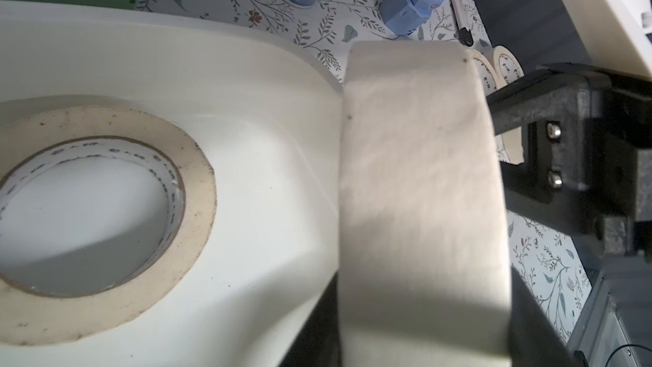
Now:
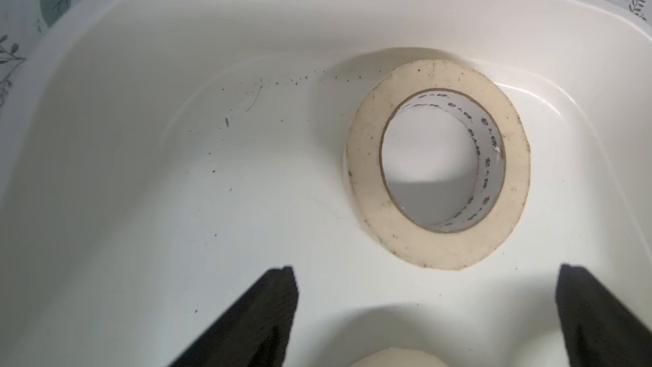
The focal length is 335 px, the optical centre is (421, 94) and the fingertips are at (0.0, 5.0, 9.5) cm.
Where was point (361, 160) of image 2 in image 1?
out of view
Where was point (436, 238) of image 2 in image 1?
[95, 300]
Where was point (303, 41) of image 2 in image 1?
out of view
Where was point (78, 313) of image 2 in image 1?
out of view
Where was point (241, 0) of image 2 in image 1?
out of view
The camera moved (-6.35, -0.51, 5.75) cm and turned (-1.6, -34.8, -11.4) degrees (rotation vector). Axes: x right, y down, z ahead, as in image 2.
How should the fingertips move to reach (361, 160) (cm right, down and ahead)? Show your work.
Match in image 1: out of view, so can't triangulate
Depth by eye ≈ 18.7 cm
Right of the camera ≈ -3.3 cm
Down from the camera ≈ 3.5 cm
Offset = (right, down, depth) - fingertips = (-3.3, 3.5, 18.7) - (0.0, 5.0, 9.5) = (-3.3, -1.5, 9.2) cm
Is that point where the fingertips would close? no
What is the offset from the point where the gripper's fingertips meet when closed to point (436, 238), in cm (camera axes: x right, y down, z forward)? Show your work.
Match in image 1: (95, 300)
Lens distortion: small
Without the rotation = (95, 300) rotated by (1.6, 34.8, 11.4) degrees = (345, 199)
Parallax in x = 345 - 436 = -91 px
Pixels from centre = 345 - 421 = -76 px
Depth = (focal length · move right - pixels from centre · move ahead) / parallax = (335 · (-6.35) - (-76) · 5.75) / (-91) = (-2127.25 - (-437)) / (-91) = -1690.25 / (-91) = 18.6 cm
Right of the camera ≈ 0.8 cm
Down from the camera ≈ 7.5 cm
Offset = (right, down, depth) - fingertips = (0.8, 7.5, 18.6) - (0.0, 5.0, 9.5) = (0.8, 2.5, 9.1) cm
Is that point where the fingertips would close? no
